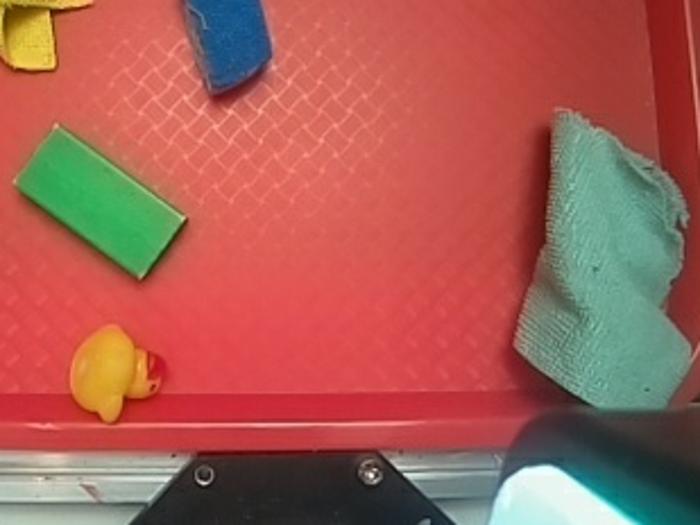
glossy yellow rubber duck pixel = (109, 374)
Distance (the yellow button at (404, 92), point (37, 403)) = Not in frame
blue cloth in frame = Yes
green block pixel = (98, 200)
